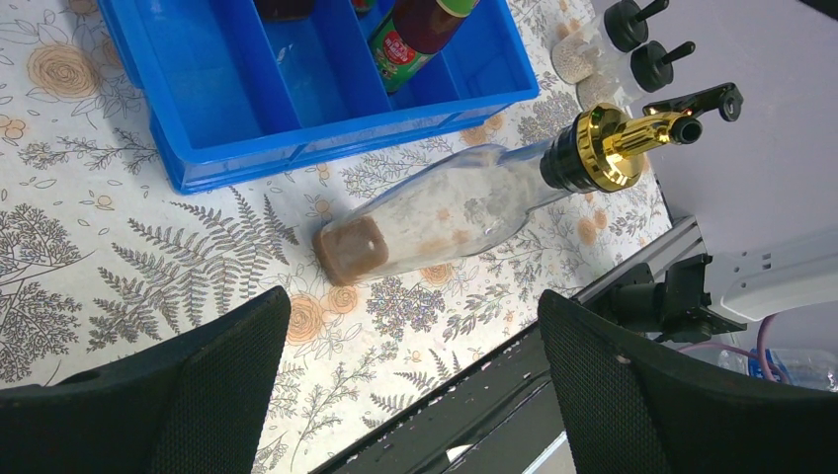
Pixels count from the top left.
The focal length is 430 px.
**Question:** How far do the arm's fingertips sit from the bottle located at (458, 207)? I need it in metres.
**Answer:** Around 0.077 metres

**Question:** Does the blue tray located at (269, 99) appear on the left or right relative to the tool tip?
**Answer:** Left

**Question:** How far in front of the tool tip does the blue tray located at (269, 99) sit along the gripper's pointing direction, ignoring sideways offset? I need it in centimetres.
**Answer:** Around 21.7 centimetres

